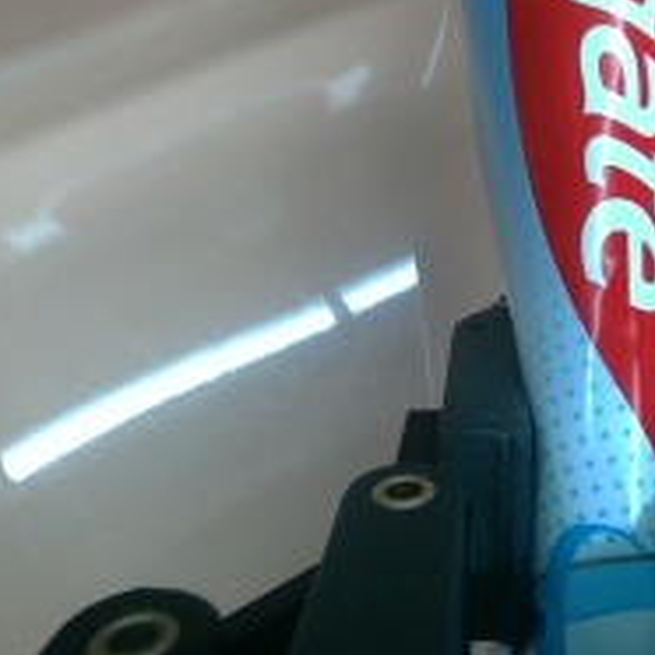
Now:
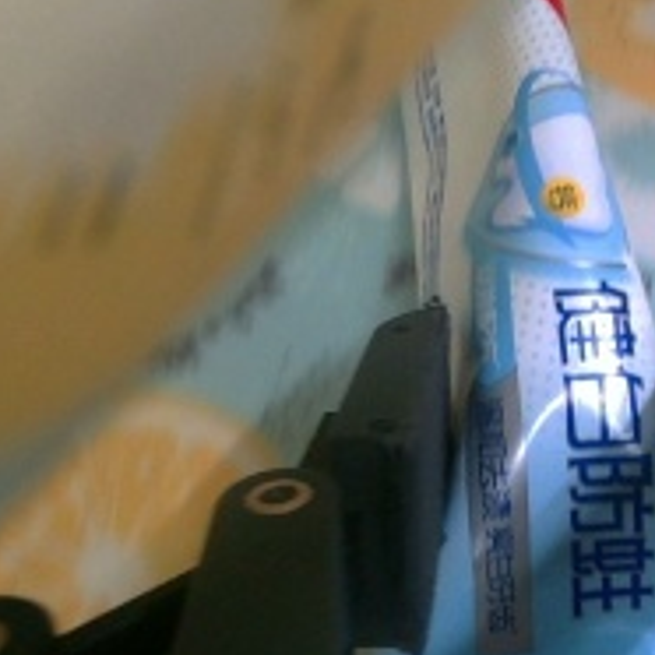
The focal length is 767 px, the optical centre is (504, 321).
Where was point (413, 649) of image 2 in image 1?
on the gripper
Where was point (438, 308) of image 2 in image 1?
on the gripper
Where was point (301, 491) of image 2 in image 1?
on the gripper
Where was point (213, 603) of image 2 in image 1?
on the gripper
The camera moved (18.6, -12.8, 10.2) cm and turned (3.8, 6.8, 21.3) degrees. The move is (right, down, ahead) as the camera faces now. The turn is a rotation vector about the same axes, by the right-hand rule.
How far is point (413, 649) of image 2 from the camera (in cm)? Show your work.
Same point in image 1: it moves with the camera, so can't triangulate
Depth by eye ~ 8.1 cm
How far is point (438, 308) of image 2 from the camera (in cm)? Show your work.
Same point in image 1: it moves with the camera, so can't triangulate
Depth by eye ~ 10.4 cm
